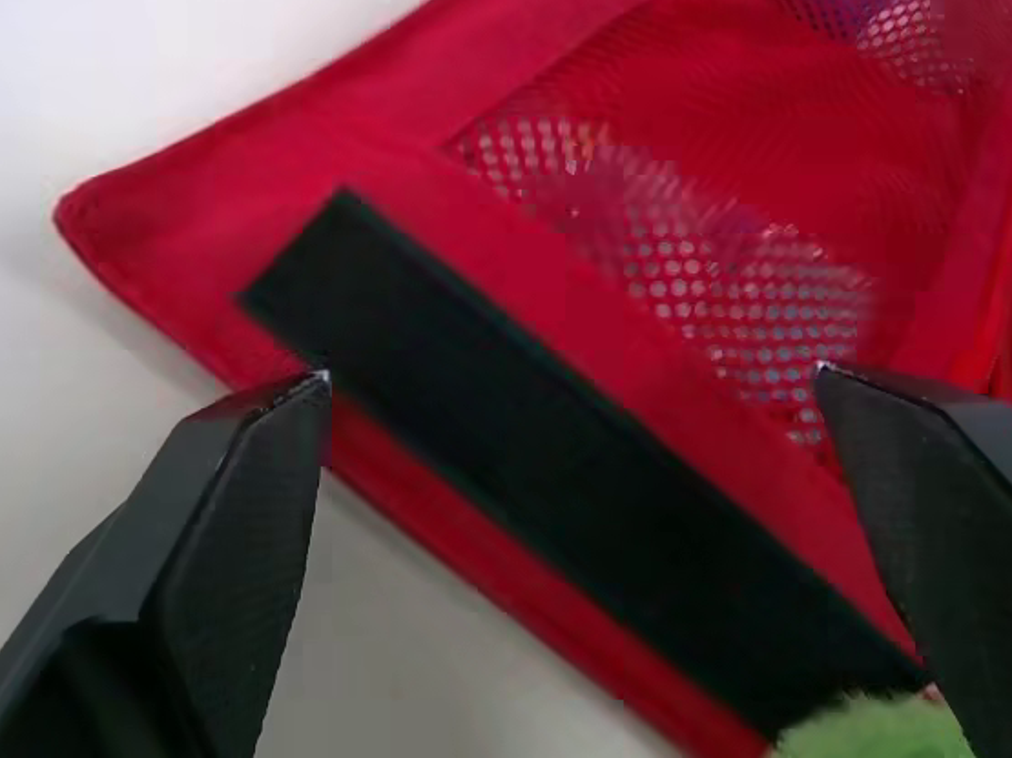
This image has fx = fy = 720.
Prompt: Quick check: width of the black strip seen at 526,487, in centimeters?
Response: Measured across, the black strip seen at 526,487 comes to 2.3 centimeters.

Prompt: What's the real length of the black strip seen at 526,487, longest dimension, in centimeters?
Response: The length of the black strip seen at 526,487 is about 9.8 centimeters.

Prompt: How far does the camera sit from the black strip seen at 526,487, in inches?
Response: From the viewpoint of this photo, the black strip seen at 526,487 is 4.0 inches away.

